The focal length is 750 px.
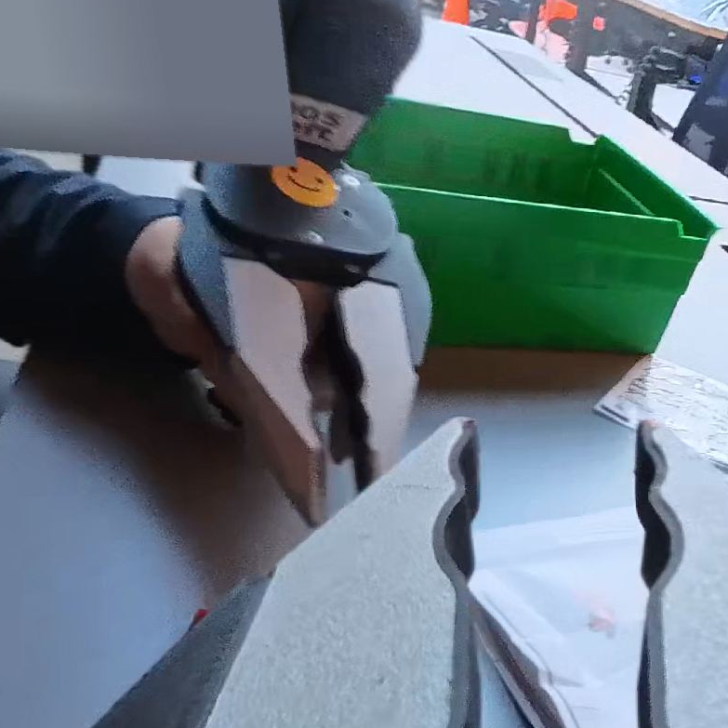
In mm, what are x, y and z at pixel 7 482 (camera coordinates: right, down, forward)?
(-142, 55, 359)

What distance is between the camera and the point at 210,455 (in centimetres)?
38.5

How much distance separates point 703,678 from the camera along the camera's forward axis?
0.226 feet

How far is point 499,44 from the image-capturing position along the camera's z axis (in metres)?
1.774

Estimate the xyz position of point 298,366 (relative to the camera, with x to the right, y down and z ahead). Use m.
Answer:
(-0.019, 0.003, 0.278)

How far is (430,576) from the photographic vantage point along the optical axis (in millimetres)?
92

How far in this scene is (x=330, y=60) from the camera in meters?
0.286

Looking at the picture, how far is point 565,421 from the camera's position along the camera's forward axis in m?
0.439

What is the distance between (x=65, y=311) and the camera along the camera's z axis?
44.5cm

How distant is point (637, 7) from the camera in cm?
350.3

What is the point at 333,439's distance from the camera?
0.322 m
